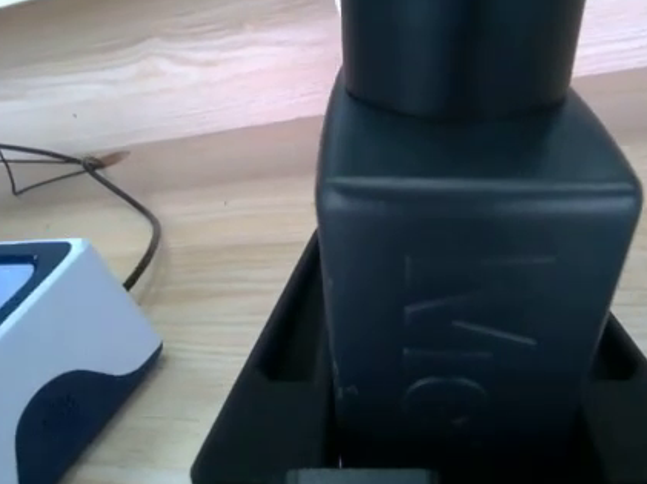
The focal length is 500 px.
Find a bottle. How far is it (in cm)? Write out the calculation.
Pixel: (480, 195)
Edge pixels: (318, 220), (637, 220)
Size in pixels = 637 − 318 = 319 px
Physical size ≈ 3.5 cm
Distance from the camera = focal length × physical size / size in pixels = 500 × 3.5 / 319 = 5.5 cm
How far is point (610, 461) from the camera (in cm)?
6.6
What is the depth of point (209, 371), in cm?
20.7
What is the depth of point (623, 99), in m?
0.309
